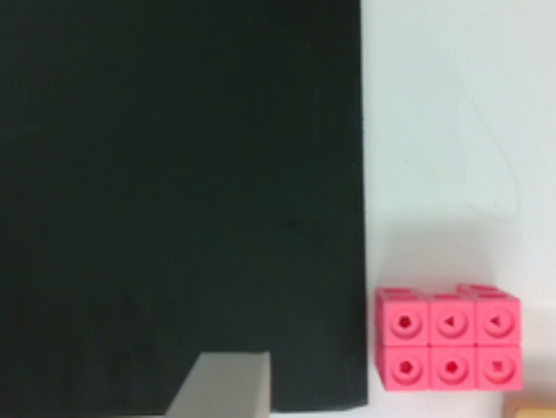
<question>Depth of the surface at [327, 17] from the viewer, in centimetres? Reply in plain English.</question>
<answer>The estimated depth of the surface at [327, 17] from the camera is 29.6 centimetres.</answer>
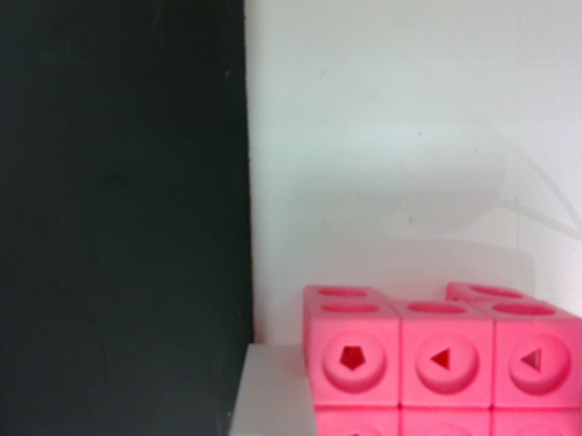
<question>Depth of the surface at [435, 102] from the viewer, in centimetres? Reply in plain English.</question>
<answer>The estimated depth of the surface at [435, 102] from the camera is 15.4 centimetres.</answer>
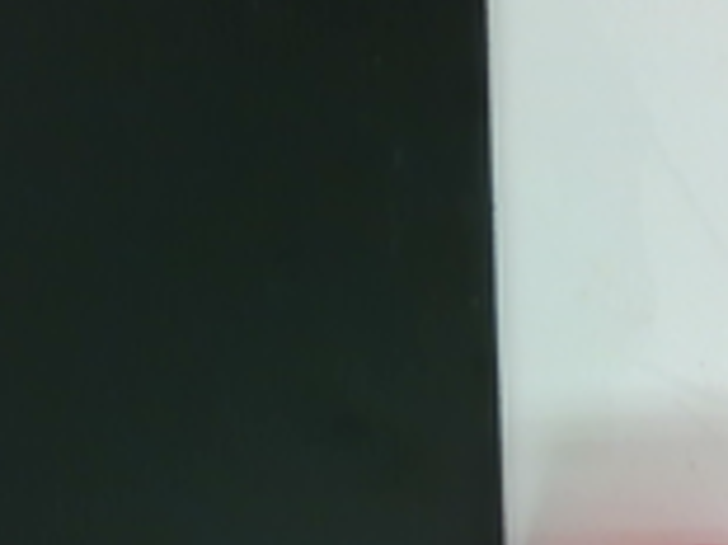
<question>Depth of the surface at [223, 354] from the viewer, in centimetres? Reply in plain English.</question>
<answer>The estimated depth of the surface at [223, 354] from the camera is 34.9 centimetres.</answer>
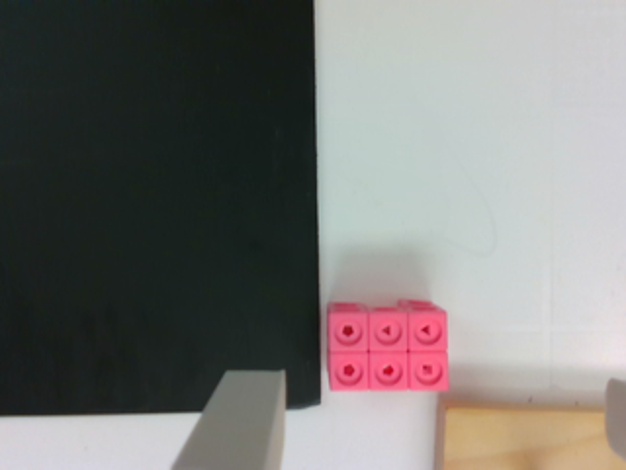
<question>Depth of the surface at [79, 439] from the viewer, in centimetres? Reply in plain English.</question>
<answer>The estimated depth of the surface at [79, 439] from the camera is 31.7 centimetres.</answer>
